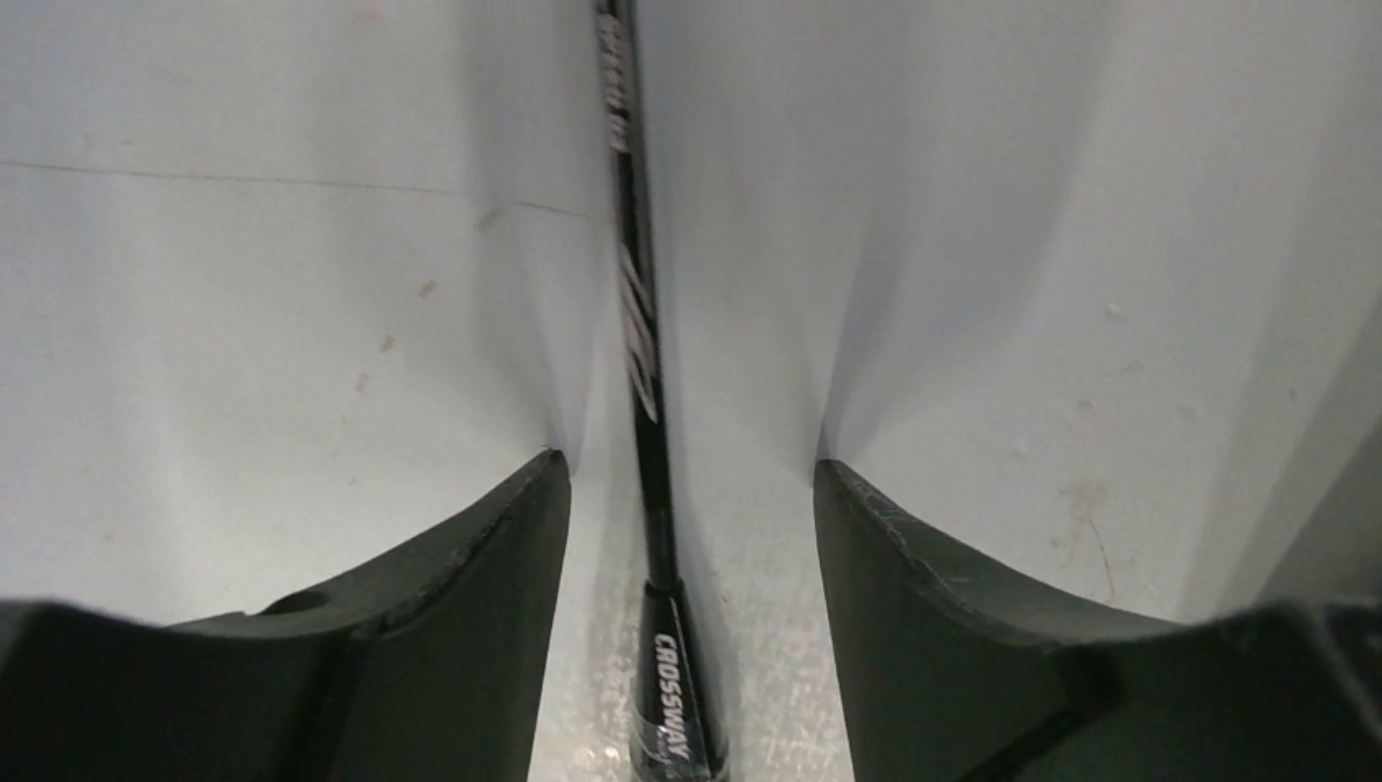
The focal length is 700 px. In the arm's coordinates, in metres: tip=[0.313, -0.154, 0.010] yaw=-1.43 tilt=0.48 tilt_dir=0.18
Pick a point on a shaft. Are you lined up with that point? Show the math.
Shaft: pixel (638, 325)
Spot straight below the gripper: (684, 469)
Gap right in the picture ≈ -0.009 m
Gap up in the picture ≈ 0.033 m
Picture right, in the arm's axes = (cos(yaw), sin(yaw)) = (cos(-1.43), sin(-1.43)) = (0.140, -0.990)
Picture up, in the arm's axes = (-sin(yaw), cos(yaw)) = (0.990, 0.140)
Move = gap right × picture right + gap up × picture up = -0.009 × (0.140, -0.990) + 0.033 × (0.990, 0.140) = (0.031, 0.014) m
New position = tip + move = (0.313, -0.154) + (0.031, 0.014) = (0.344, -0.140) m
Length of the move = √(0.031² + 0.014²) = 0.034 m
Lined up (within 0.02 m)? 0.034 ≥ 0.02, so no
